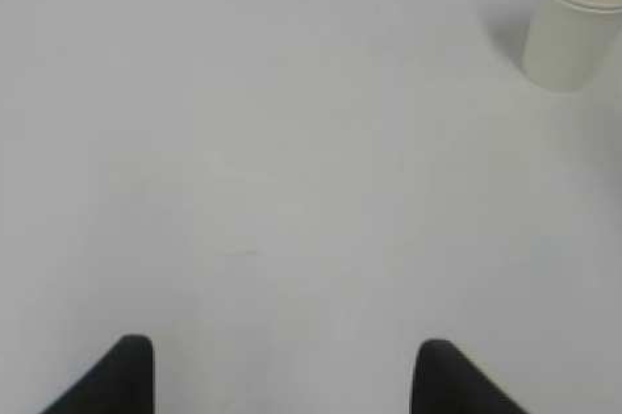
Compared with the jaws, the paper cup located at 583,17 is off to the right.
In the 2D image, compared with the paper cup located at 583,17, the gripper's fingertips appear lower.
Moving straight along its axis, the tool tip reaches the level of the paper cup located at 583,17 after 0.360 m.
